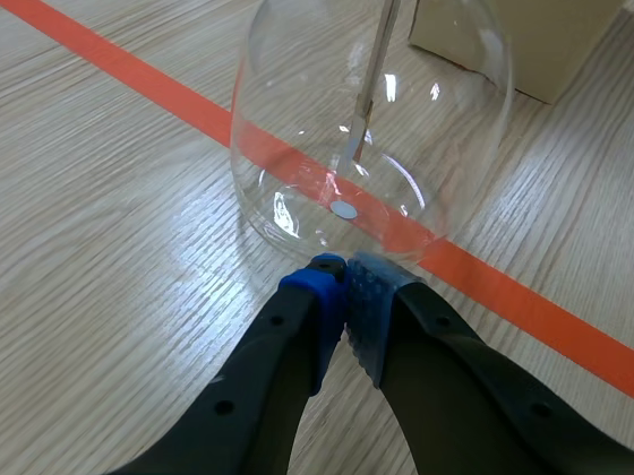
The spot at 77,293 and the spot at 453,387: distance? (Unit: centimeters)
13.7 cm.
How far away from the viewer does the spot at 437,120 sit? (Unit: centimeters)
23.9 cm.
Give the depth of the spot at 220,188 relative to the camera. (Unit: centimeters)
19.5 cm.
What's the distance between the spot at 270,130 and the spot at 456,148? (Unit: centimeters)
9.4 cm.
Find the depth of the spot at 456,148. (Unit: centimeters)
22.8 cm.
